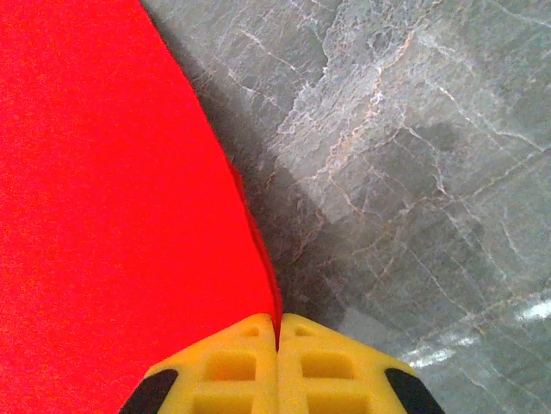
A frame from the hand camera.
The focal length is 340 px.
The depth at the point at <40, 74> is 14.6 cm.
The point at <354, 262> has a depth from the camera of 12.0 cm.
The point at <63, 197> and the point at <296, 163> differ in depth, and the closer of them is the point at <296, 163>.
In the depth comparison of the point at <434, 195> and the point at <52, 151>, the closer one is the point at <434, 195>.
The point at <27, 151> lies at roughly 15.3 cm from the camera.
The straight-line distance between the point at <40, 74> and the point at <27, 151> is 3.5 cm.
